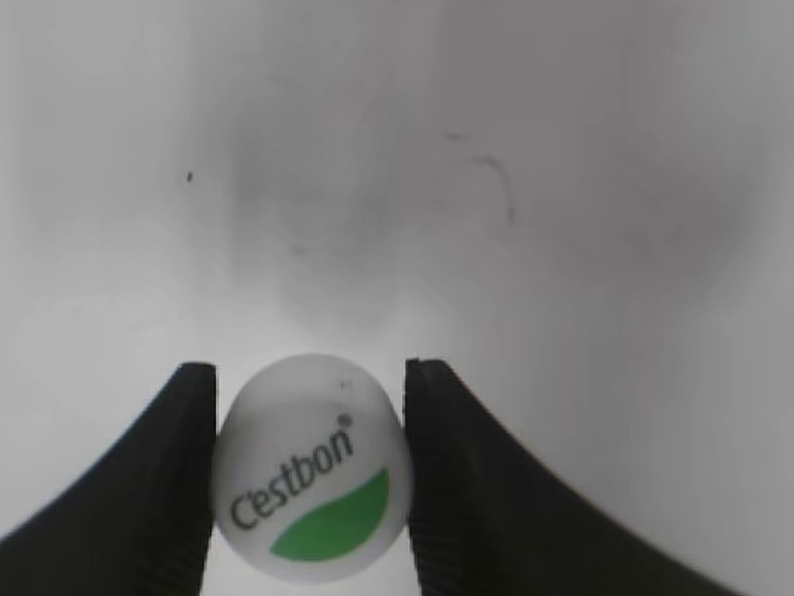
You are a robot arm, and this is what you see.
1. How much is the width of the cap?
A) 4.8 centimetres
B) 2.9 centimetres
B)
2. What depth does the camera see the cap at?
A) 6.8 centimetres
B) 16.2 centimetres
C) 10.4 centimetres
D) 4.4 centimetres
C)
